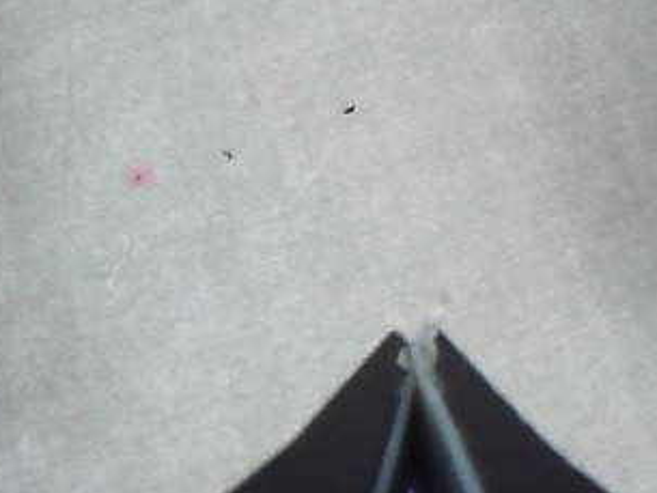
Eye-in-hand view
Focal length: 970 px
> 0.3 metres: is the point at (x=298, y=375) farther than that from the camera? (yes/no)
Yes
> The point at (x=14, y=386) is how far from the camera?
Roughly 38.6 centimetres from the viewpoint.
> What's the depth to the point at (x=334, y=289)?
Around 37.6 centimetres.
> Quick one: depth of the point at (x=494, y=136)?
Looks like 38.2 centimetres.
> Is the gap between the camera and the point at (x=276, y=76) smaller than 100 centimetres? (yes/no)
Yes
